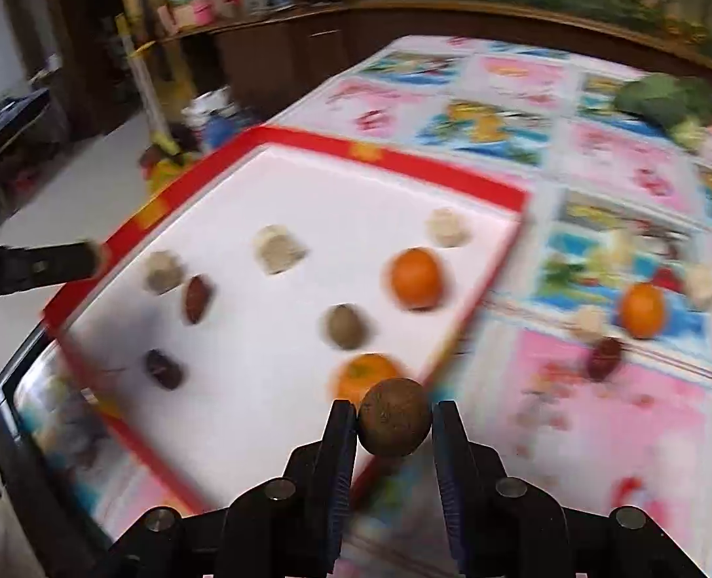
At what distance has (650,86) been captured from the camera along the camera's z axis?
1.100ft

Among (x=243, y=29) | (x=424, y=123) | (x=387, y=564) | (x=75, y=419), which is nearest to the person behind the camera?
(x=387, y=564)

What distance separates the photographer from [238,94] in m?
1.596

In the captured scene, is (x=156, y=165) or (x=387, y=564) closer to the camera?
(x=387, y=564)

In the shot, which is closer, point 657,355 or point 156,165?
point 657,355

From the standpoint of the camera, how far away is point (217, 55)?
5.807 ft

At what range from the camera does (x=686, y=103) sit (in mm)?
300

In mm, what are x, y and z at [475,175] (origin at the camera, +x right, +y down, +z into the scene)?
(81, -79, 263)

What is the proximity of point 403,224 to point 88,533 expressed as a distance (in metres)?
0.280

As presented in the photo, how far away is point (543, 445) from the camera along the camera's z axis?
0.540 ft

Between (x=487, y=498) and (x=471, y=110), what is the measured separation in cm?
41.7

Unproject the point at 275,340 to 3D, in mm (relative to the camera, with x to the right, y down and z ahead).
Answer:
(-45, 28, 222)

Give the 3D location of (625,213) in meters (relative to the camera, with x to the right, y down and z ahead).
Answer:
(0.209, -0.062, 0.260)

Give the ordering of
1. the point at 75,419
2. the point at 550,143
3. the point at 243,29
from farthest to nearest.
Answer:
the point at 243,29 > the point at 550,143 > the point at 75,419

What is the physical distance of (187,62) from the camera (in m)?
1.700

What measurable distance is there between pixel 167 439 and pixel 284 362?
7.9 cm

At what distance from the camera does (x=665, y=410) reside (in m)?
0.159

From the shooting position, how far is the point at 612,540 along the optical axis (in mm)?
56

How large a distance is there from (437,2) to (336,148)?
1139mm

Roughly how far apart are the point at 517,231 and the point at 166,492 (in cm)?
26.9

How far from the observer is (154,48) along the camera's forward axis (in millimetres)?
1655

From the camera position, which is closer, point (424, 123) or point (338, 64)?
point (424, 123)

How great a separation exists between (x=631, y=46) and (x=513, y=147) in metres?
1.005
